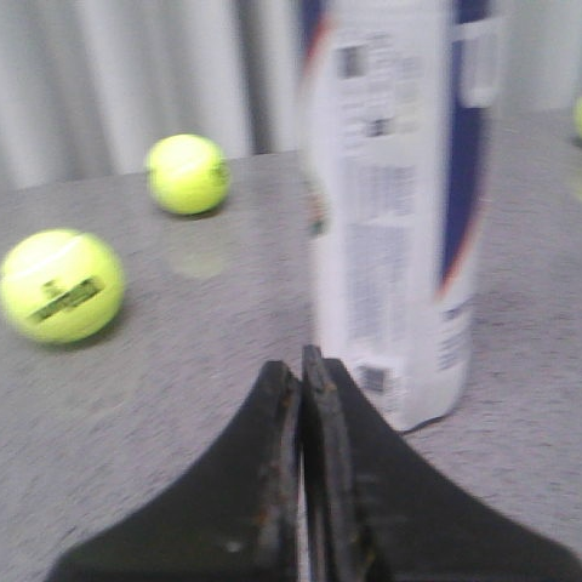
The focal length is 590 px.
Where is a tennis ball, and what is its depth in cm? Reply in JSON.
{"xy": [60, 279], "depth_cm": 33.8}
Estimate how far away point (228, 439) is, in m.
0.083
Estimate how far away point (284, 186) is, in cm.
57.3
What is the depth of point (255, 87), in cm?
65.0
